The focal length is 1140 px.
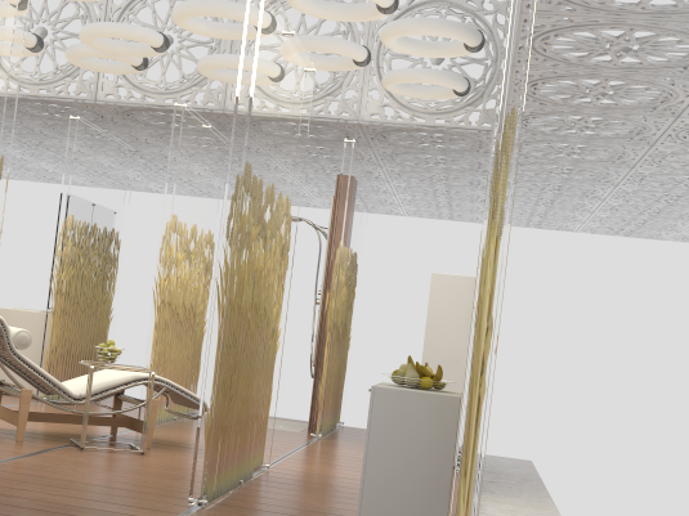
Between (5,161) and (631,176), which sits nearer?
(5,161)

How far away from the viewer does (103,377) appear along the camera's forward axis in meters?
7.73

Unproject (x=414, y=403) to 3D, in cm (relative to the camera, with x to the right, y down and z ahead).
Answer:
(28, 59, 463)

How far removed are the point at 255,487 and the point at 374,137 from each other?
5.08 meters

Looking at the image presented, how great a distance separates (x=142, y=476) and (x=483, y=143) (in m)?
5.44

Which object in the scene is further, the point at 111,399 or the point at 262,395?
the point at 111,399

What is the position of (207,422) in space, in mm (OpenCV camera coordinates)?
(-672, 813, 5573)

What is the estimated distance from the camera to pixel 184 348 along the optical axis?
9817mm

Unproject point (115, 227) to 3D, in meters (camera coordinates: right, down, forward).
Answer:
(-2.34, -0.32, 11.51)

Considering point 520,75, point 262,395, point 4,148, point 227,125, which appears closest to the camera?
point 520,75

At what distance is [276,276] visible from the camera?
6.77m

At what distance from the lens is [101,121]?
1151cm

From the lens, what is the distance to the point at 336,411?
425 inches

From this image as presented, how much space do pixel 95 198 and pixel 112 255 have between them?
87 cm

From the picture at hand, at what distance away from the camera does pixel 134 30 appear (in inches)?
344

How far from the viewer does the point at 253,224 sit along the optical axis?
5923 millimetres

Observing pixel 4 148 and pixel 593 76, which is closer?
pixel 4 148

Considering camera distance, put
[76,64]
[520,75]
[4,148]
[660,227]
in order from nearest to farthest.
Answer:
[520,75]
[4,148]
[76,64]
[660,227]

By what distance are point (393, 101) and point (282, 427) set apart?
3.19 m

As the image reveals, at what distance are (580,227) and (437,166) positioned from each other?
4.83 m

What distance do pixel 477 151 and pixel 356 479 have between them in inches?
182

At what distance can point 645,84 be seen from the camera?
782 cm

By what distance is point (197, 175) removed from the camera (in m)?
9.67
